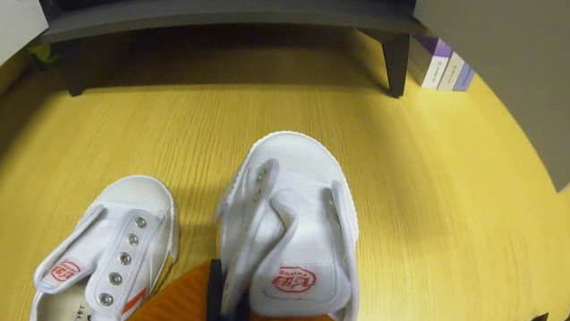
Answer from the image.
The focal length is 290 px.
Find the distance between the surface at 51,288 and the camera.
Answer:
Its depth is about 10.4 centimeters.
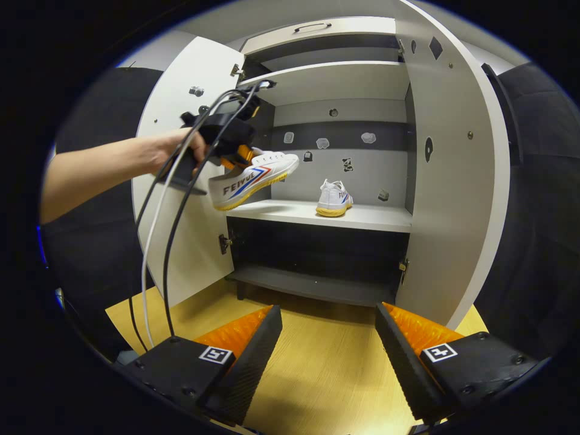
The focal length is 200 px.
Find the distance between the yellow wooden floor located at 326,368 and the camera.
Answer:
Its depth is about 28.8 centimeters.
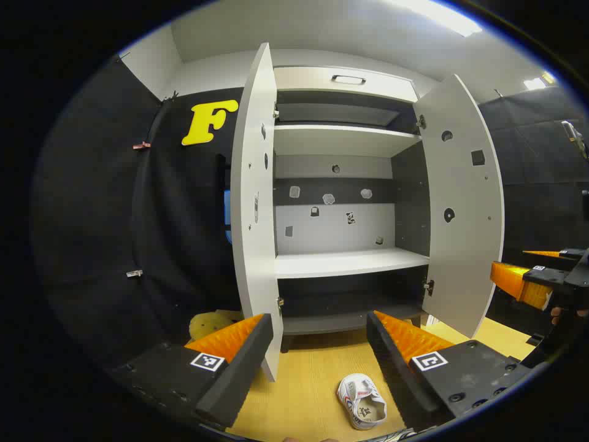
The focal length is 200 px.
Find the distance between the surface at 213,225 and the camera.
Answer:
Its depth is about 79.8 centimeters.
